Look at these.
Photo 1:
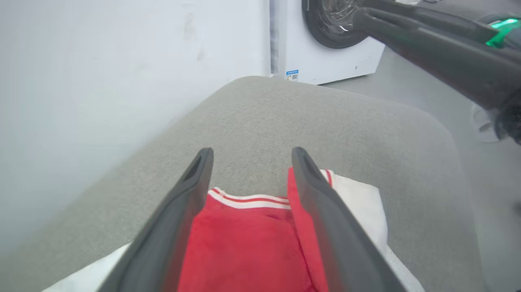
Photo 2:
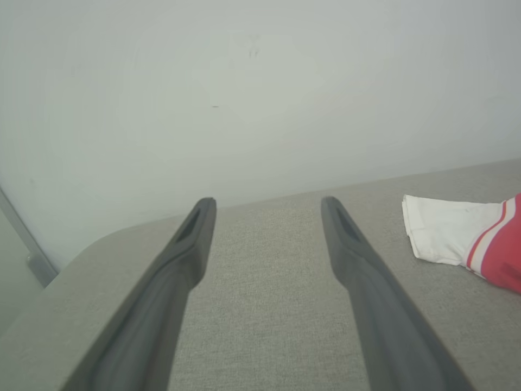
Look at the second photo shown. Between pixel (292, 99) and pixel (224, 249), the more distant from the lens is pixel (292, 99).
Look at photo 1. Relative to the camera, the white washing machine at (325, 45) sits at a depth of 104.9 centimeters.
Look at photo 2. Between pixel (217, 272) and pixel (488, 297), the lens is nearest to pixel (488, 297).
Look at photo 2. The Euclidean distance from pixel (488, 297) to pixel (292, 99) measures 49.2 centimeters.
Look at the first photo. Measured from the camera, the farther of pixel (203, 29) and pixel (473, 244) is pixel (203, 29).
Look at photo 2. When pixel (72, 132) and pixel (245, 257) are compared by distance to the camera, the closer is pixel (245, 257).
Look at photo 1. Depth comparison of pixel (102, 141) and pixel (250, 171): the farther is pixel (102, 141).
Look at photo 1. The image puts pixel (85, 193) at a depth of 28.9 centimeters.
